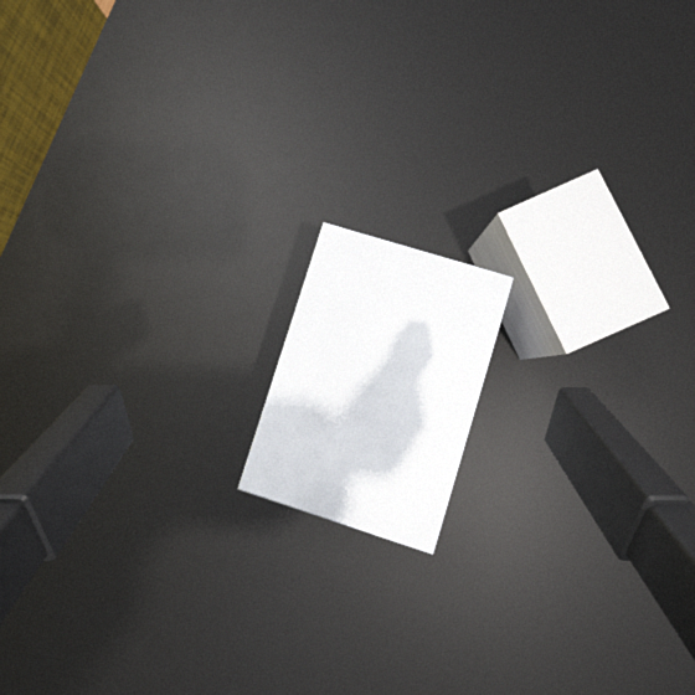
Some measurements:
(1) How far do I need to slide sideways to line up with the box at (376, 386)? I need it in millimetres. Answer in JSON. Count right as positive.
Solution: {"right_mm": 15}
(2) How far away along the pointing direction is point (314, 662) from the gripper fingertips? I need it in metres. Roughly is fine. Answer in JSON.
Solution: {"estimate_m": 0.04}
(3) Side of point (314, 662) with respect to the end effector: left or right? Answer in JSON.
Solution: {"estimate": "left"}
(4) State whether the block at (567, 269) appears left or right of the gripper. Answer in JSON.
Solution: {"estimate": "right"}
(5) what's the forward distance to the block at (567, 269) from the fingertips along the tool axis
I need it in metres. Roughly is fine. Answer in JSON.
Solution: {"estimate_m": 0.09}
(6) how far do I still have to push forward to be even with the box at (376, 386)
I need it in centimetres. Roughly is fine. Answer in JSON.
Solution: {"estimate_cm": 7}
